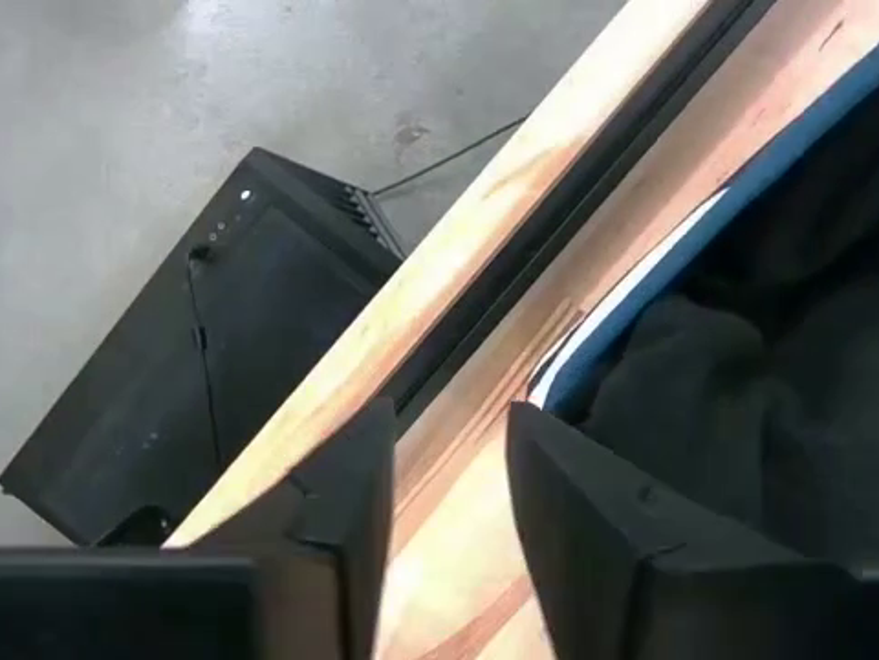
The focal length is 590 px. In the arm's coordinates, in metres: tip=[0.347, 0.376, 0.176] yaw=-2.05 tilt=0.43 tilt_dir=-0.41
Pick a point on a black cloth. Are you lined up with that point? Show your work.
Black cloth: at (859, 231)
Where the gripper would land: (435, 407)
Gap right in the picture ≈ 0.091 m
Gap up in the picture ≈ 0.043 m
Picture right, in the arm's axes = (cos(yaw), sin(yaw)) = (cos(-2.05), sin(-2.05)) = (-0.461, -0.887)
Picture up, in the arm's axes = (-sin(yaw), cos(yaw)) = (0.887, -0.461)
Move = gap right × picture right + gap up × picture up = 0.091 × (-0.461, -0.887) + 0.043 × (0.887, -0.461) = (-0.004, -0.101) m
Target = tip + move = (0.347, 0.376) + (-0.004, -0.101) = (0.343, 0.275) m
Length of the move = √((-0.004)² + (-0.101)²) = 0.101 m
Lined up (within 0.02 m)? 0.101 ≥ 0.02, so no
